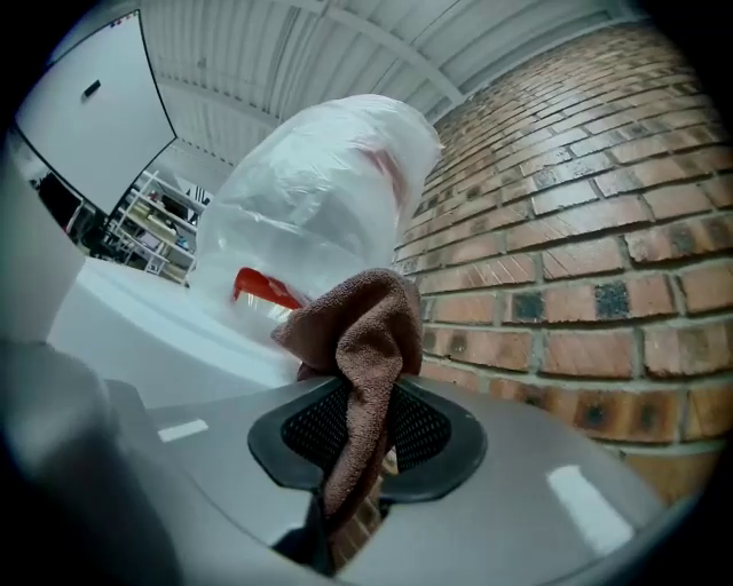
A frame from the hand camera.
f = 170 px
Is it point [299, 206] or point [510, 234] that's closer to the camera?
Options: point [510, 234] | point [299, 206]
point [299, 206]

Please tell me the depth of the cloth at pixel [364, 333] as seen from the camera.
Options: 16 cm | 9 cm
9 cm

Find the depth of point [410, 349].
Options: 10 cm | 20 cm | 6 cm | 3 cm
10 cm

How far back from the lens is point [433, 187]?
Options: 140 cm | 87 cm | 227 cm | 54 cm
54 cm

